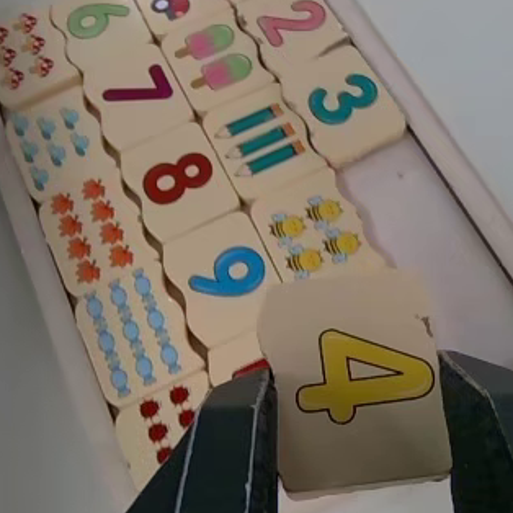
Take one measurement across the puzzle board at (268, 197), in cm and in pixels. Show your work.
Real size ≈ 12.9 cm
Opposite edges: (33, 280), (447, 134)
Apparent size = sqrt((447 - 33)^2 + (280 - 134)^2) = 439 px
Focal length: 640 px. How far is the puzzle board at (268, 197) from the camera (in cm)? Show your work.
Distance = focal length * real size / apparent size = 640 * 12.9 / 439 = 18.8 cm
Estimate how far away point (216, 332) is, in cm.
17.2
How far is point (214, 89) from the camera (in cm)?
19.8
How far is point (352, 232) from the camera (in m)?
0.18
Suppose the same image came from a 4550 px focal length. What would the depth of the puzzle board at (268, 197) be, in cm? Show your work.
Distance = focal length * real size / apparent size = 4550 * 12.9 / 439 = 133.7 cm
